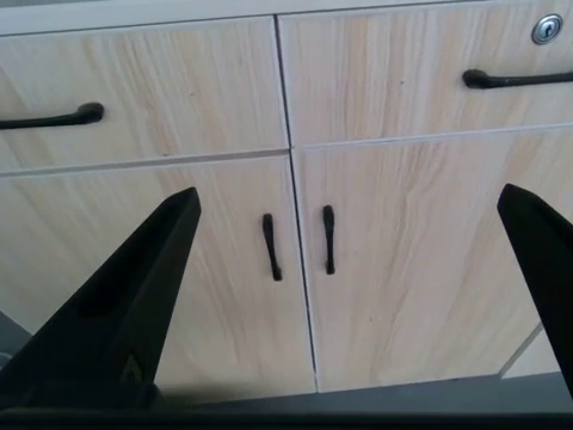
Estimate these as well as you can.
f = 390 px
Query: closer to camera: point (270, 394) or point (110, 78)?
Result: point (110, 78)
Query: What's the spatial distance between point (534, 247) and point (17, 240)? Use centimeters. Digits only.
Result: 59.1
Query: i need the depth for point (534, 247)
Use centimeters. Digits only.
Result: 9.9
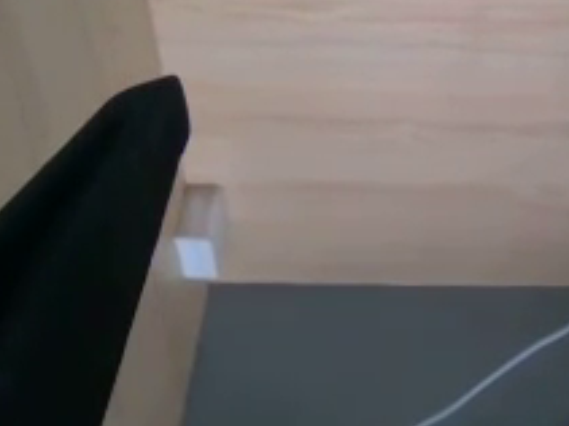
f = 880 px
Query: closer to camera: point (238, 222) or point (314, 17)?
Result: point (314, 17)
Query: What's the spatial distance between point (535, 421) and point (238, 222)? Use centimeters. Digits only.
Result: 43.0
Query: i need the depth for point (192, 184)
Use centimeters. Digits only.
Result: 105.7
